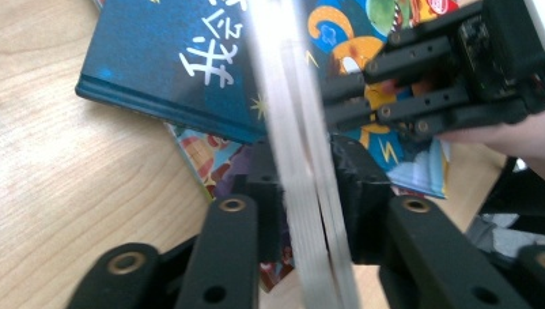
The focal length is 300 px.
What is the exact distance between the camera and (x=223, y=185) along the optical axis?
0.602 ft

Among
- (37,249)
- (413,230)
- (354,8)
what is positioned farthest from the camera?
(354,8)

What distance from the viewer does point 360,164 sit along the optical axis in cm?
8.5

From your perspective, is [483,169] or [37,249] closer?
[37,249]

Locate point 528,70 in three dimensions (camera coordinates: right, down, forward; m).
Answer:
(0.127, -0.042, 0.144)

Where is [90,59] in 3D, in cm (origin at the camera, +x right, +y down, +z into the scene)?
(-9.5, -5.0, 15.4)

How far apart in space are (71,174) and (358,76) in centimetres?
18.2

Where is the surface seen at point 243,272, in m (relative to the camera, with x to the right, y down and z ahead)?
(-0.005, 0.020, 0.050)

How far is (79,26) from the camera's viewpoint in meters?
0.177

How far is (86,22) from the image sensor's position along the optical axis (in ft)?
0.588

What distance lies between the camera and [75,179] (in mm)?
168

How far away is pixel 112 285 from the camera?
51 millimetres

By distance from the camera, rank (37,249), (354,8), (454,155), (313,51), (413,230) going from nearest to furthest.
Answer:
(413,230) → (37,249) → (313,51) → (354,8) → (454,155)

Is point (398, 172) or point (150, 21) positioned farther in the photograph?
point (398, 172)

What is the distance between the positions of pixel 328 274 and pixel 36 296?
0.164 m

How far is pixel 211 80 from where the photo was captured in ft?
0.591

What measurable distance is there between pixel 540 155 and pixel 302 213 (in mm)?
264

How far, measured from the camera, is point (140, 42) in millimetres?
165

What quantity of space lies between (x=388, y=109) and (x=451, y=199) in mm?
190

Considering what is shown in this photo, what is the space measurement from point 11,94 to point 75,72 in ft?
0.108

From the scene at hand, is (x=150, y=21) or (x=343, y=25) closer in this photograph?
(x=150, y=21)

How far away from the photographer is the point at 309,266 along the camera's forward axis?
0.260 feet

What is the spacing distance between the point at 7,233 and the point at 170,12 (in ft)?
0.487
